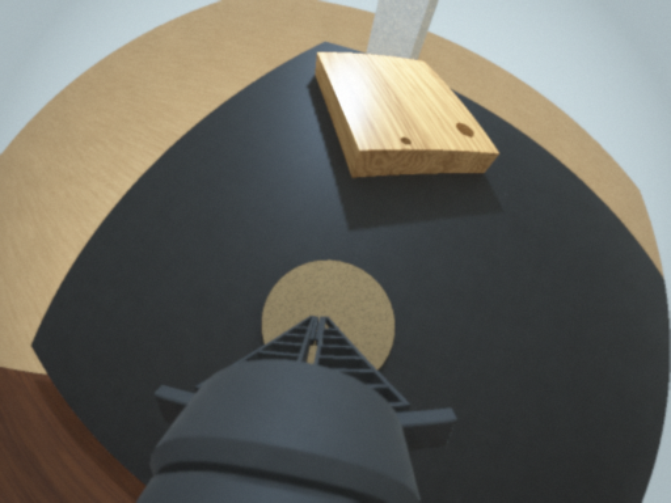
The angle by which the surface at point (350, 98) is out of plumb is 90°.
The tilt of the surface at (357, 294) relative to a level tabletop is 0°.
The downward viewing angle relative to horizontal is 64°.
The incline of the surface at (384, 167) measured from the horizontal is 90°.
